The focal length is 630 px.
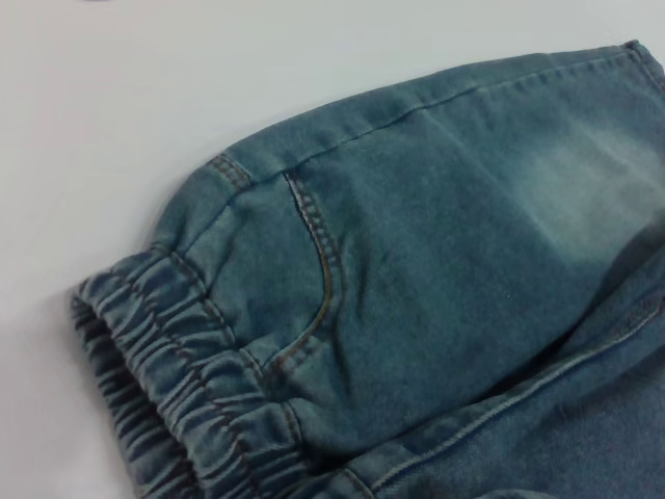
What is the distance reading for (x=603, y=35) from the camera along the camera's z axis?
56.3cm

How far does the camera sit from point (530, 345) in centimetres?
34.7

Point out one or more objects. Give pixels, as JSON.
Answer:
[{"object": "ruffled band", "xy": [178, 386]}]

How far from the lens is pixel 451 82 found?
0.442 meters

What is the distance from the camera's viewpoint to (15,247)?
0.276m

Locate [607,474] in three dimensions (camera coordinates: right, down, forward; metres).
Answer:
(0.139, 0.110, 0.316)

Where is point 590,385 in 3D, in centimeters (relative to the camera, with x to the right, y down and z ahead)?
(14.0, 7.0, 33.7)

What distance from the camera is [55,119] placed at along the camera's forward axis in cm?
31.3

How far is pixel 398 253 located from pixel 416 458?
113 mm

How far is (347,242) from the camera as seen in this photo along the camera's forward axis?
338 millimetres

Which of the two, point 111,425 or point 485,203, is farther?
point 485,203

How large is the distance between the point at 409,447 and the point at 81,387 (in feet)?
0.469

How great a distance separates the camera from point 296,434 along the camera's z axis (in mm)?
267

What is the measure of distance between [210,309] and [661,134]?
0.412 meters

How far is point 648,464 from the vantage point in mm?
330

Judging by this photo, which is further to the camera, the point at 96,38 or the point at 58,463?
the point at 96,38

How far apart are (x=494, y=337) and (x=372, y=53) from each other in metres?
0.210
